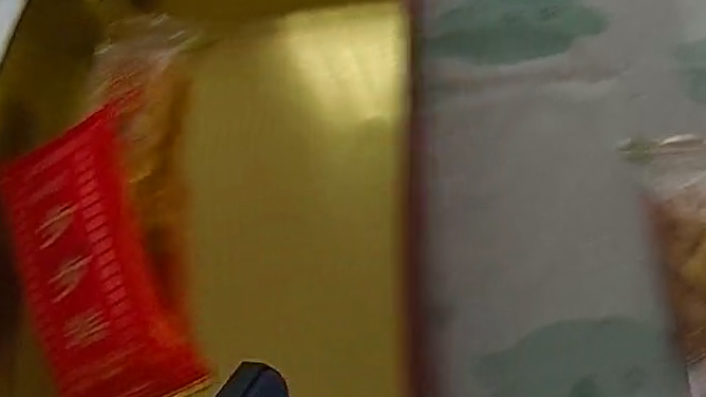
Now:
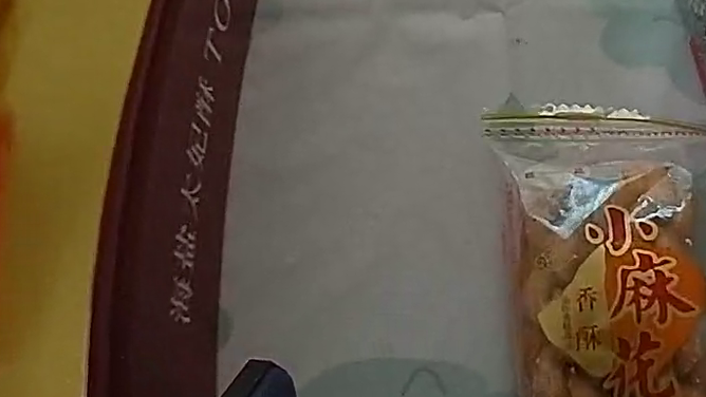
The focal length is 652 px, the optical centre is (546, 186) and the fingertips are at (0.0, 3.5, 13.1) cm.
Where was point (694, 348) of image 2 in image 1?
out of view
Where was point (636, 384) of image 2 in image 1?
out of view
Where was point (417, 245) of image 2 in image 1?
[586, 240]
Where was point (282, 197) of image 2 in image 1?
[480, 218]
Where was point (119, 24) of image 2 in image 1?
[301, 98]
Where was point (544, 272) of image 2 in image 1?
[683, 241]
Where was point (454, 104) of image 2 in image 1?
[596, 142]
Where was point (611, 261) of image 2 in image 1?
out of view
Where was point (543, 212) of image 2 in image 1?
[672, 207]
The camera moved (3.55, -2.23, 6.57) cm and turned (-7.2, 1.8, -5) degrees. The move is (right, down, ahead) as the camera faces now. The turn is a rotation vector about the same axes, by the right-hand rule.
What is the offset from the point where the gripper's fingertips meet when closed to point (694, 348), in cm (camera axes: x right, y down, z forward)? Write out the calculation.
Match in image 1: out of view, so can't triangulate
Estimated depth: about 12.4 cm
Right of the camera = (x - centre x) * depth / focal length = (694 - 546) * 12.4 / 652 = 2.8 cm
Down from the camera = (y - centre y) * depth / focal length = (348 - 186) * 12.4 / 652 = 3.1 cm
Offset = (right, down, depth) - fingertips = (2.8, 3.1, 12.4) - (0.0, 3.5, 13.1) = (2.8, -0.4, -0.7) cm
Between the fingers? maybe
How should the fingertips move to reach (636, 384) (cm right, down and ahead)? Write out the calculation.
Match in image 1: out of view, so can't triangulate
Estimated depth: about 12.2 cm
Right of the camera: about 1.8 cm
Down from the camera: about 3.9 cm
Offset = (right, down, depth) - fingertips = (1.8, 3.9, 12.2) - (0.0, 3.5, 13.1) = (1.8, 0.4, -0.9) cm
Between the fingers? yes
